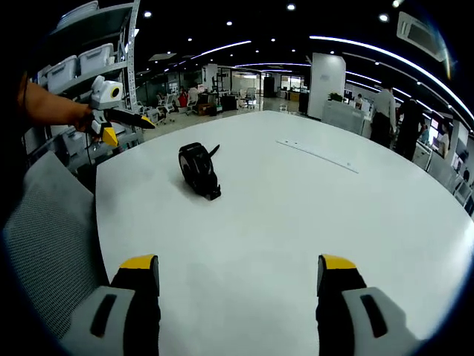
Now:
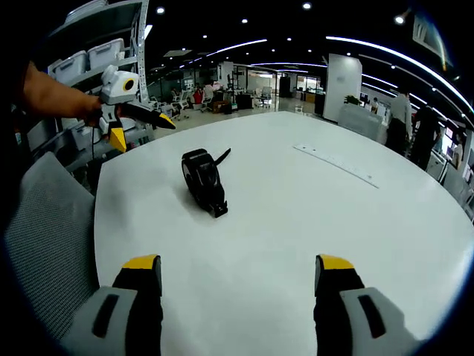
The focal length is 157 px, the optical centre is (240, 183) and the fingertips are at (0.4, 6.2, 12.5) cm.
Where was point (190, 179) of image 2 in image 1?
[188, 169]
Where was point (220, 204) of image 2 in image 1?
[214, 189]
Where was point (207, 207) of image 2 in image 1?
[203, 192]
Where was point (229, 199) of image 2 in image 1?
[222, 186]
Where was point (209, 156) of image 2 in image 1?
[203, 148]
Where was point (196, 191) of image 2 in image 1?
[193, 179]
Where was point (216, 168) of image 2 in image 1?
[210, 159]
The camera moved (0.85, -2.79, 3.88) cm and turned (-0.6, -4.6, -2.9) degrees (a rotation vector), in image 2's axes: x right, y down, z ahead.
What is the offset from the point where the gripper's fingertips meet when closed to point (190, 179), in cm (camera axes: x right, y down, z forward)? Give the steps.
Match in image 1: (188, 169)
Lens distortion: small
Without the rotation = (188, 169) rotated by (0.6, 4.6, 2.9) degrees = (202, 165)
Disparity in y = 165 - 179 = -14 px
Pixels from centre = 165 - 183 = -18 px
Depth = (focal length * move down - pixels from centre * move ahead) / disparity = (157 * (-2.79) - (-18) * 3.88) / (-14) = (-438.03 - (-69.84)) / (-14) = -368.19 / (-14) = 26.3 cm
Right of the camera: about -8.6 cm
Down from the camera: about -0.6 cm
From the fingertips = (right, down, depth) - fingertips = (-8.6, -0.6, 26.3) - (0.4, 6.2, 12.5) = (-9.0, -6.8, 13.8) cm
Between the fingers? no
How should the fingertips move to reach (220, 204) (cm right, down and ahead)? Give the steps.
Match in image 1: (214, 189)
Lens distortion: small
Without the rotation = (214, 189) rotated by (0.6, 4.6, 2.9) degrees = (227, 186)
Disparity in y = 186 - 204 = -18 px
Pixels from centre = 186 - 183 = 3 px
Depth = (focal length * move down - pixels from centre * move ahead) / disparity = (157 * (-2.79) - 3 * 3.88) / (-18) = (-438.03 - 11.64) / (-18) = -449.67 / (-18) = 25.0 cm
Right of the camera: about -3.2 cm
Down from the camera: about 3.5 cm
From the fingertips = (right, down, depth) - fingertips = (-3.2, 3.5, 25.0) - (0.4, 6.2, 12.5) = (-3.6, -2.7, 12.5) cm
Between the fingers? no
